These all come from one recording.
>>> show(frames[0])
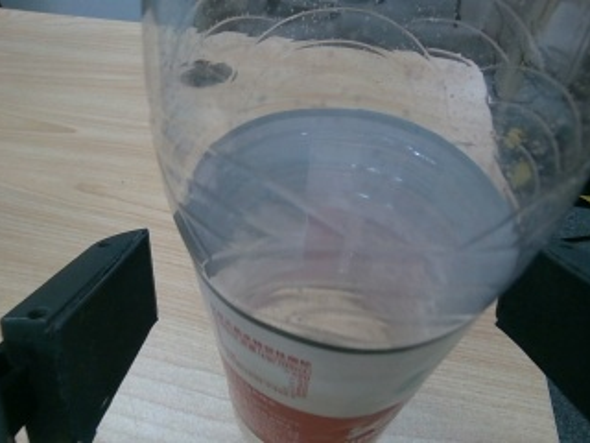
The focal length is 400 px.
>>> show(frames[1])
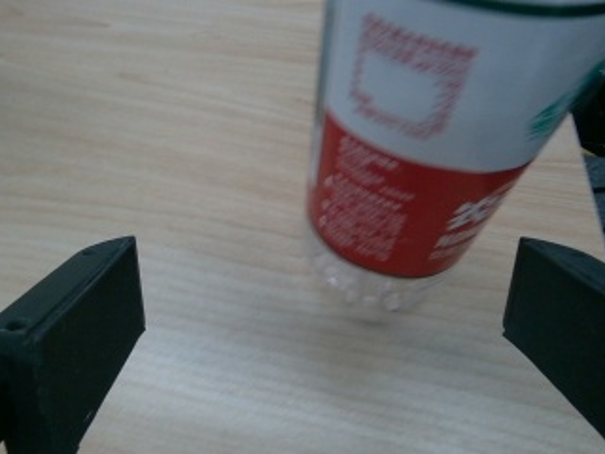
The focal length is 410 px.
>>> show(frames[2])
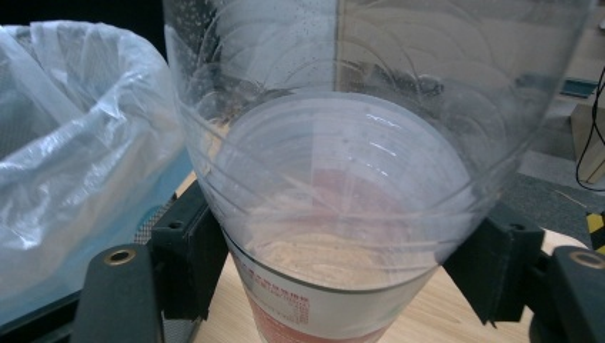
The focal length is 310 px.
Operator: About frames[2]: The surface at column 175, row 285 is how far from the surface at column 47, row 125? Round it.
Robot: Best guess: 31 centimetres.
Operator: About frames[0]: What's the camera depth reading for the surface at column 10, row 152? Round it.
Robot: Roughly 29 centimetres from the viewpoint.
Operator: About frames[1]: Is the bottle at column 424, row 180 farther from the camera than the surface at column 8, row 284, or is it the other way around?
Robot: It would be the surface at column 8, row 284.
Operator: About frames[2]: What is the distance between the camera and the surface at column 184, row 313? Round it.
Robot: It's roughly 7 centimetres from the lens.
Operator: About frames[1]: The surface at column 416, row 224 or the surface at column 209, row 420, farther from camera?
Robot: The surface at column 209, row 420, it's more distant.
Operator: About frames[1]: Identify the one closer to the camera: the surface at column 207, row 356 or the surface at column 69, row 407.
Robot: The surface at column 69, row 407 is the nearer one.
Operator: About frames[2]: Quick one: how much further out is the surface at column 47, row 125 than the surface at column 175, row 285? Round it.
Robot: 22 centimetres.
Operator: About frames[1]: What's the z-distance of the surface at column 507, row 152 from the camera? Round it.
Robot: That's 10 centimetres.
